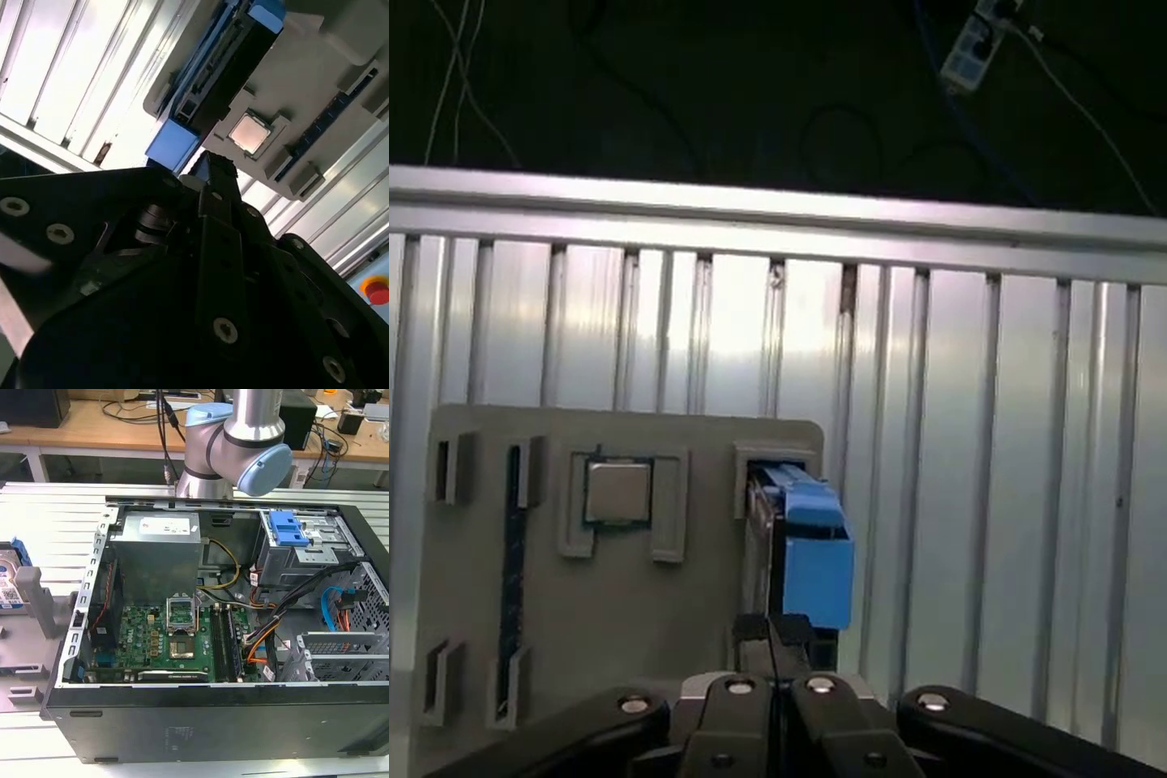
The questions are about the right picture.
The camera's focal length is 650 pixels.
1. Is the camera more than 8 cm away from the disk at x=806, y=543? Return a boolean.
true
